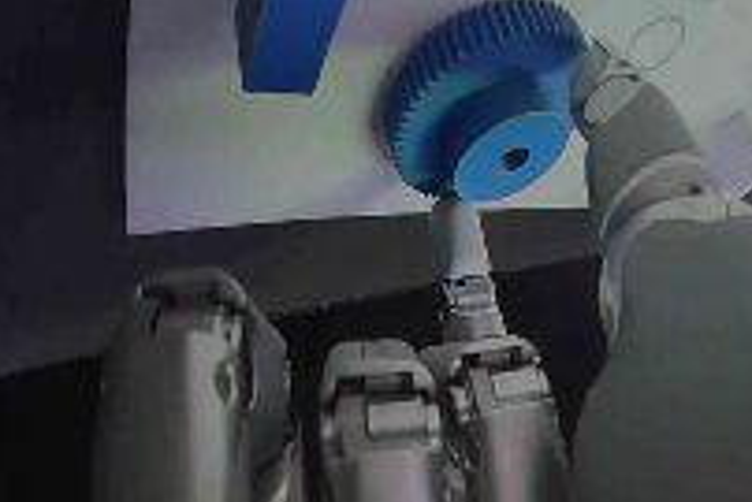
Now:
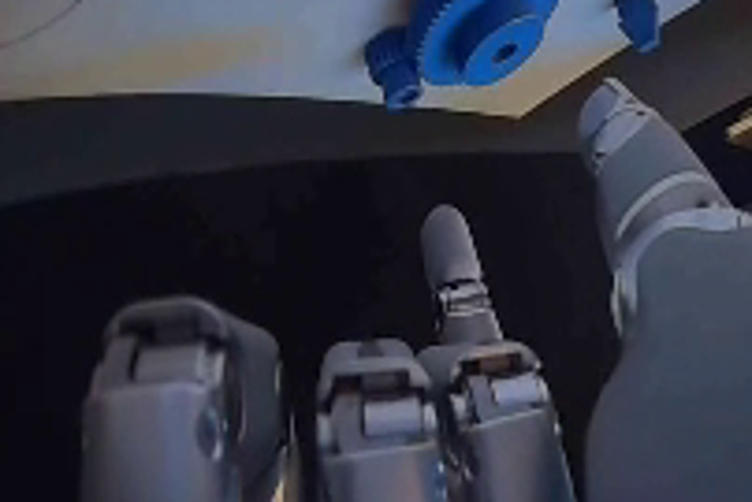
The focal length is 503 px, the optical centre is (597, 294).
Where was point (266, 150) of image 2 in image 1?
[549, 253]
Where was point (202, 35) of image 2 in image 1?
[567, 165]
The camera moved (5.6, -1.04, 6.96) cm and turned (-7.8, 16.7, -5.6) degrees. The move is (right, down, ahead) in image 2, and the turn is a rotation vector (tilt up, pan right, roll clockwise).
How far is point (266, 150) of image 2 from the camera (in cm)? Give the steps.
In image 1: (549, 253)
Lens distortion: too large to triangulate
Depth ≈ 22.6 cm
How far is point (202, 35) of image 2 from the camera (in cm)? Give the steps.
In image 1: (567, 165)
Lens distortion: too large to triangulate
Depth ≈ 11.8 cm
